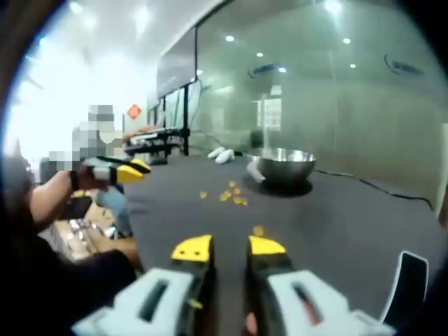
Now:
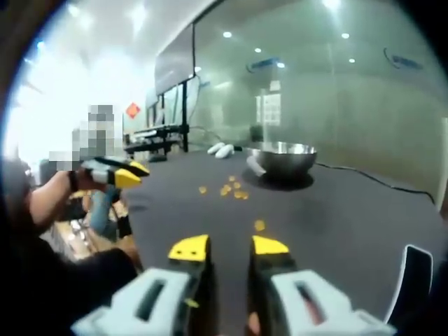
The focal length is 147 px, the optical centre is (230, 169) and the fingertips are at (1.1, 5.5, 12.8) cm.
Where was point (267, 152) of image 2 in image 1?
[267, 160]
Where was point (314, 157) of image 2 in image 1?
[313, 165]
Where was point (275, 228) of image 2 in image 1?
[274, 233]
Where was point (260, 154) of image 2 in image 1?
[260, 161]
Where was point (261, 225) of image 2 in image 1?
[260, 231]
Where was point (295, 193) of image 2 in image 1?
[293, 199]
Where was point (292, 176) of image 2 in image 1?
[291, 183]
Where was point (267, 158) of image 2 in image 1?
[267, 165]
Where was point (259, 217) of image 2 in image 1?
[258, 223]
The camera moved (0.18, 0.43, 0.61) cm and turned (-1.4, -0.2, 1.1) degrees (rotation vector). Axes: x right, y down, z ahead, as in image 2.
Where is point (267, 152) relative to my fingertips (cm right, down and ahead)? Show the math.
In image 1: (267, 160)
Lens distortion: small
Without the rotation = (267, 160) rotated by (1.4, 0.2, -1.1) degrees = (267, 156)
Parallax in y = 156 − 152 = 4 px, too small to triangulate
Depth ≈ 28.8 cm
Right of the camera ≈ 7.4 cm
Down from the camera ≈ -3.3 cm
Offset = (right, down, depth) − fingertips = (7.4, -3.3, 28.8) − (1.1, 5.5, 12.8) = (6.3, -8.8, 16.0) cm
Between the fingers? no
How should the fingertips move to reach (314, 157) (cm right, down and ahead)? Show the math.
In image 1: (313, 165)
Lens distortion: too large to triangulate
Depth ≈ 29.5 cm
Right of the camera ≈ 19.1 cm
Down from the camera ≈ -2.6 cm
Offset = (right, down, depth) − fingertips = (19.1, -2.6, 29.5) − (1.1, 5.5, 12.8) = (18.0, -8.1, 16.7) cm
Between the fingers? no
